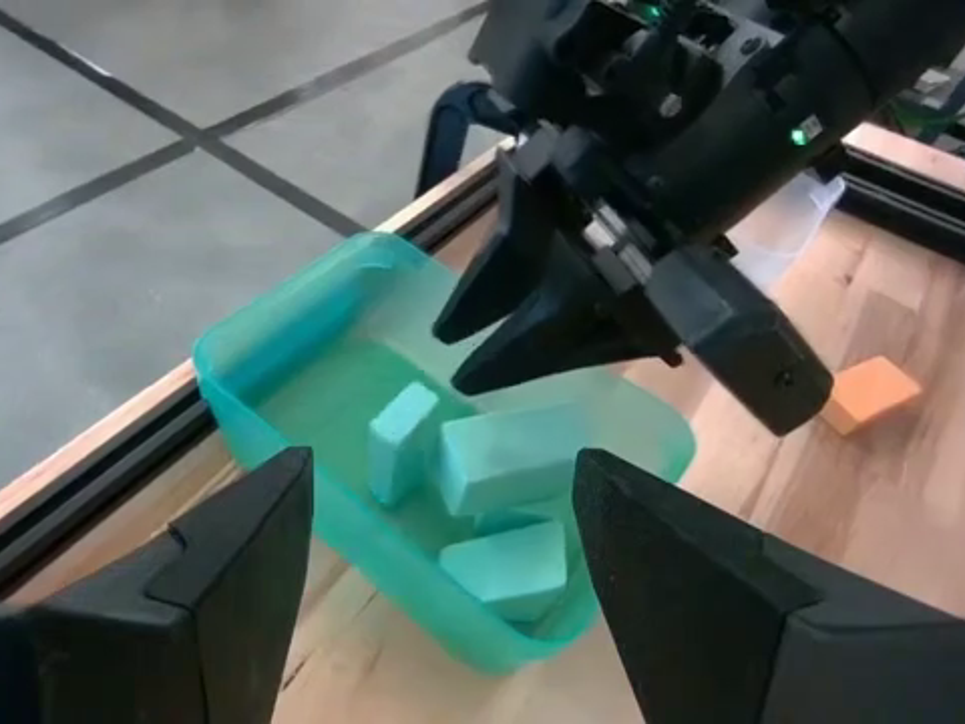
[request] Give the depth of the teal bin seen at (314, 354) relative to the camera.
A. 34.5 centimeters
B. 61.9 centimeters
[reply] A. 34.5 centimeters
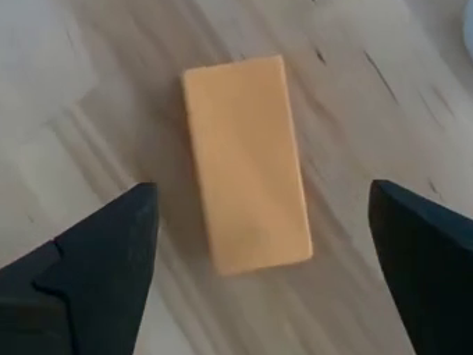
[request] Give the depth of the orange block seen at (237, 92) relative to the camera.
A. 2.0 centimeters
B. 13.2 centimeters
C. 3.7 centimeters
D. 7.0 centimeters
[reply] B. 13.2 centimeters
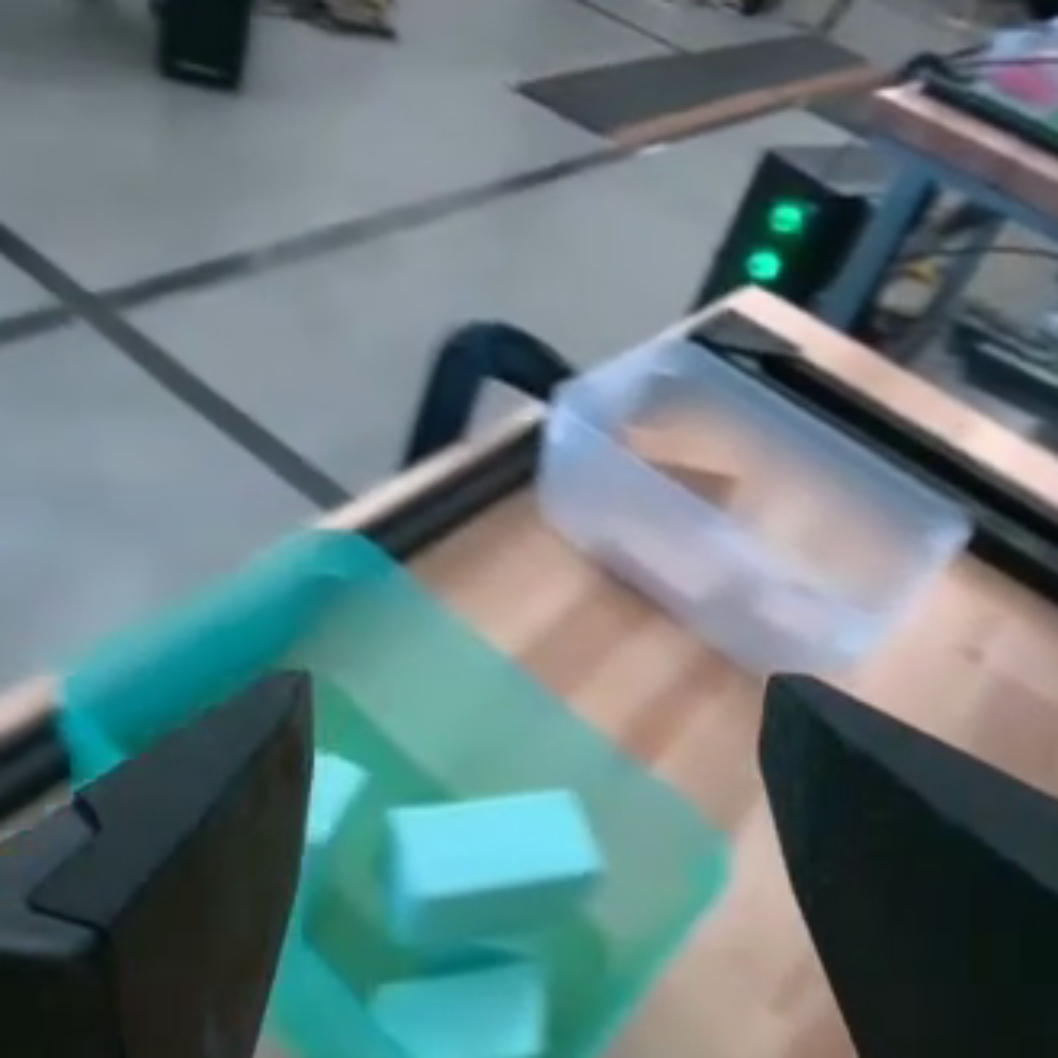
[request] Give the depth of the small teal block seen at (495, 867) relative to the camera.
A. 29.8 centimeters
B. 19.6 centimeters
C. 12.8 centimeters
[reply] A. 29.8 centimeters
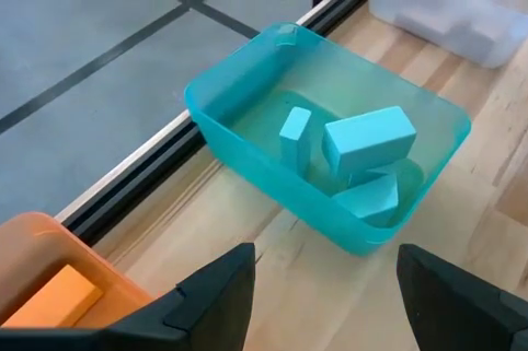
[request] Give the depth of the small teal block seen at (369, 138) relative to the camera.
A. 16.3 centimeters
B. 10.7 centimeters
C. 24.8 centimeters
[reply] C. 24.8 centimeters
